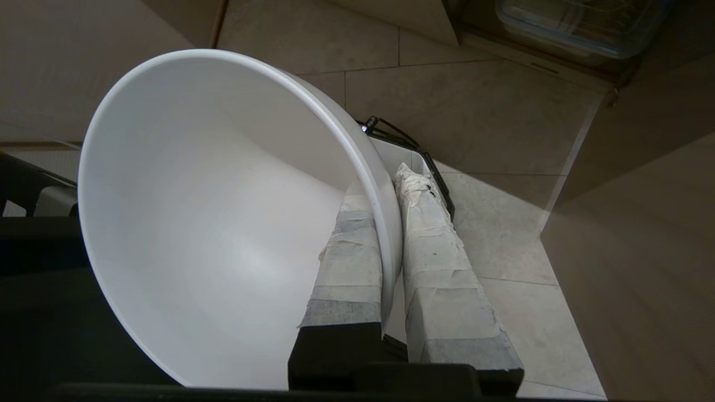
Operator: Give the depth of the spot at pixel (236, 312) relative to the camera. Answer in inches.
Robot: 6.5 in
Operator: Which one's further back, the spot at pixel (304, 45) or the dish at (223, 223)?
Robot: The spot at pixel (304, 45)
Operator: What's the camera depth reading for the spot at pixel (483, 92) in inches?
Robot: 42.3 in
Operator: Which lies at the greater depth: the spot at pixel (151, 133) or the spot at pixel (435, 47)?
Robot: The spot at pixel (435, 47)
